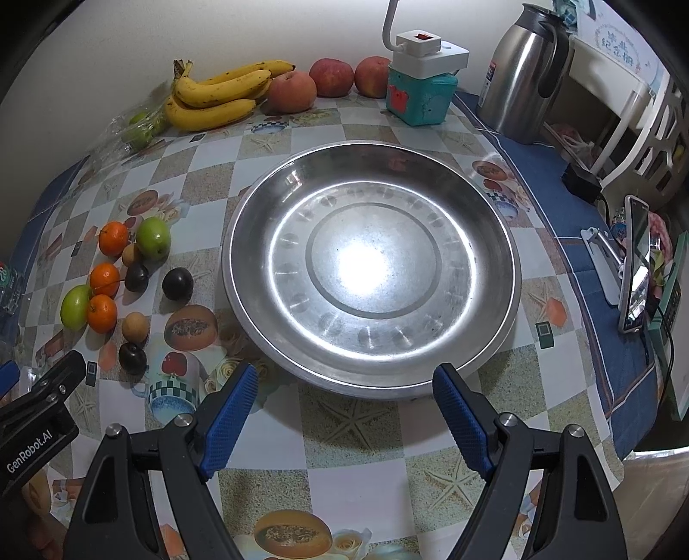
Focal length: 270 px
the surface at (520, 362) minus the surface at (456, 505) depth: 2 inches
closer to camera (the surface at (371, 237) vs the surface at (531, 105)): The surface at (371, 237)
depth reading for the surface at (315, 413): 6 inches
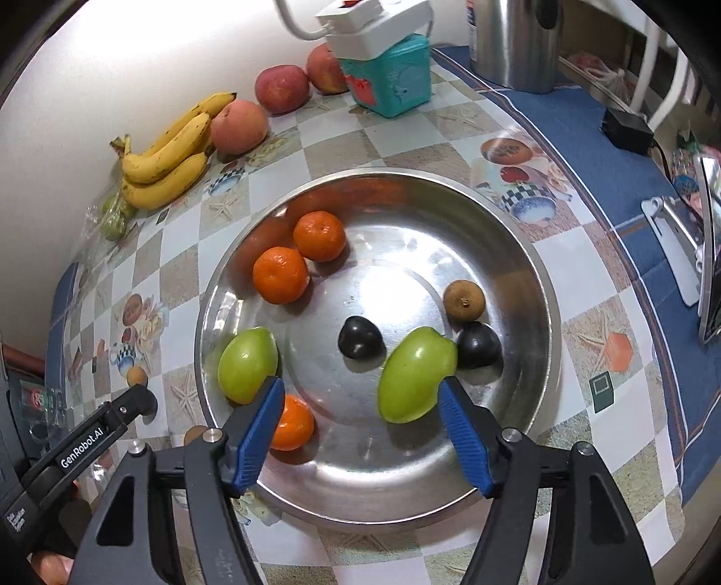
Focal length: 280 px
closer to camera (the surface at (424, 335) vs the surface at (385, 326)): The surface at (424, 335)
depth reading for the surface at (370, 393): 7 inches
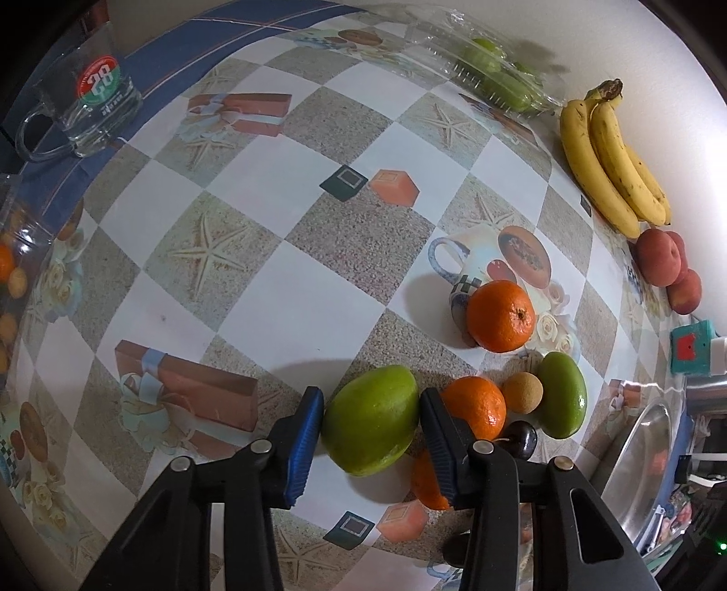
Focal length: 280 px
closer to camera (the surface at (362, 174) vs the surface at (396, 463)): The surface at (396, 463)
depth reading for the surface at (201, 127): 5 inches
